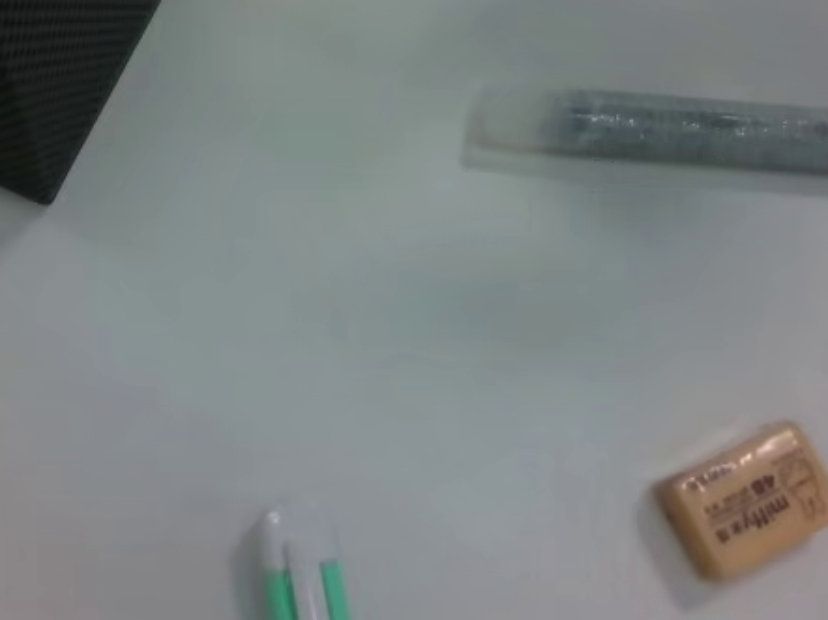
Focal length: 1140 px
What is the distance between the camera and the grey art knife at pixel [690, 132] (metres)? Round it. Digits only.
0.26
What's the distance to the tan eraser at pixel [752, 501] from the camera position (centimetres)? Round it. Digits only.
24
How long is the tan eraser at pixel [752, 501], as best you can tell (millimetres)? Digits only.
34
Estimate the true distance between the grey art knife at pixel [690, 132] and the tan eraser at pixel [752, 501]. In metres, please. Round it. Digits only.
0.08
